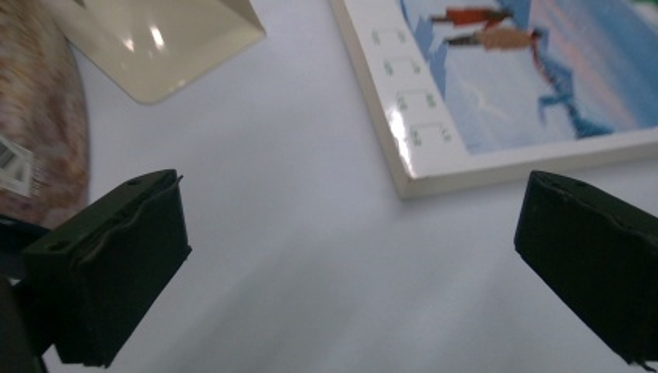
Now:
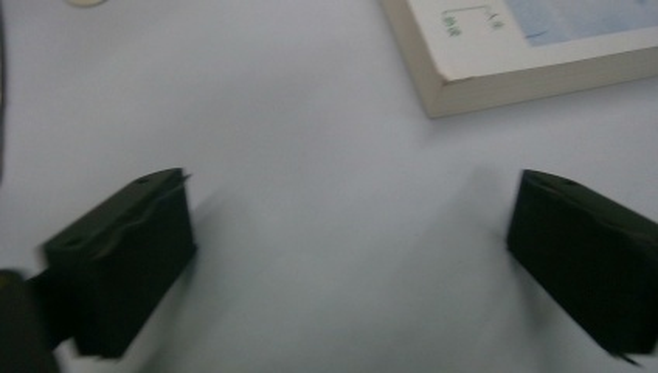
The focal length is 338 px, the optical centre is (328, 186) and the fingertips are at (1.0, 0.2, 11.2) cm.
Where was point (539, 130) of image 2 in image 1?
[482, 211]
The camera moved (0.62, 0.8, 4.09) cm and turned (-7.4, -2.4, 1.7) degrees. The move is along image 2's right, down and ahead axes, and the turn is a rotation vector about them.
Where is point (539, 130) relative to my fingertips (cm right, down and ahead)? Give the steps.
Match in image 1: (482, 211)
Lens distortion: small
With the camera's turn undone = (482, 211) rotated by (7.4, 2.4, -1.7) degrees = (499, 162)
Disparity in x = 499 − 539 = -40 px
Pixels from centre = 499 − 328 = 171 px
Depth = (focal length × move right − pixels from centre × move ahead) ÷ disparity = (338 × 0.62 − 171 × 4.09) ÷ (-40) = (209.56 − 699.39) ÷ (-40) = -489.83 ÷ (-40) = 12.2 cm
Right of the camera = (x − centre x) × depth ÷ focal length = (539 − 328) × 12.2 ÷ 338 = 7.6 cm
Down from the camera = (y − centre y) × depth ÷ focal length = (130 − 186) × 12.2 ÷ 338 = -2.0 cm
Offset = (right, down, depth) − fingertips = (7.6, -2.0, 12.2) − (1.0, 0.2, 11.2) = (6.6, -2.2, 1.0) cm
Would the fingertips close on that exact spot? no
